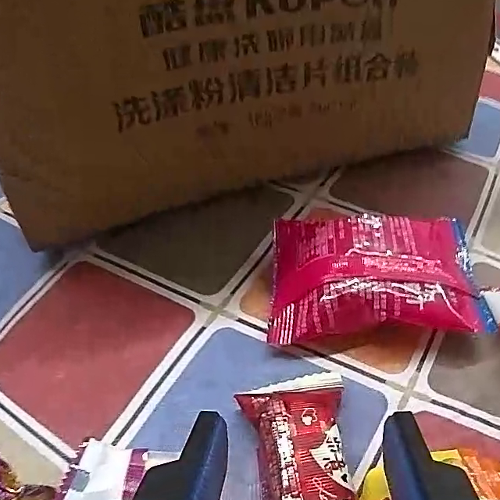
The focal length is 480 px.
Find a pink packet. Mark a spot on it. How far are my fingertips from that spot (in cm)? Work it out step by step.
Where the fingertips would meet: at (304, 427), depth ≈ 13.1 cm
Pink packet: at (369, 275), depth ≈ 16.0 cm
Forward = object depth - fingertip depth = 16.0 - 13.1 = 2.9 cm
Right of the fingertips ≈ 2.2 cm
Down from the fingertips ≈ -4.4 cm
Total distance = sqrt(forward^2 + right^2 + down^2) = sqrt(2.9^2 + 2.2^2 + (-4.4)^2) = 5.7 cm
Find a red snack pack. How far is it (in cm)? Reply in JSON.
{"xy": [301, 474], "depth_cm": 12.0}
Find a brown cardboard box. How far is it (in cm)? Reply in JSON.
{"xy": [216, 36], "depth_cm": 15.0}
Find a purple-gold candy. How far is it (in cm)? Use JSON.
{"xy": [22, 489], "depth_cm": 11.7}
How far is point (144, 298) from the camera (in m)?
0.18
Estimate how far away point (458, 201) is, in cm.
21.9
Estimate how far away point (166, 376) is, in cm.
15.8
